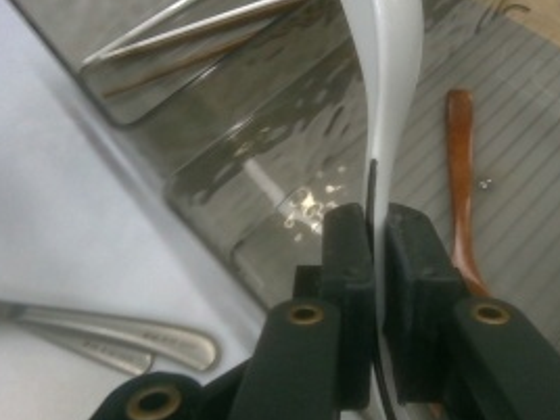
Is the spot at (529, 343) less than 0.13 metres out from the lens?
Yes.
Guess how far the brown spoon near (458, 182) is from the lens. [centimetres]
Roughly 23.7 centimetres.
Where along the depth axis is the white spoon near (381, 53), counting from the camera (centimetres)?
Roughly 9.1 centimetres.
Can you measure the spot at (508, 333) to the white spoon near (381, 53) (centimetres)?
Roughly 5.9 centimetres.
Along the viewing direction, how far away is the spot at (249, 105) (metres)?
Roughly 0.244 metres.
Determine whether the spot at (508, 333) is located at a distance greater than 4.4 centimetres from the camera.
Yes.
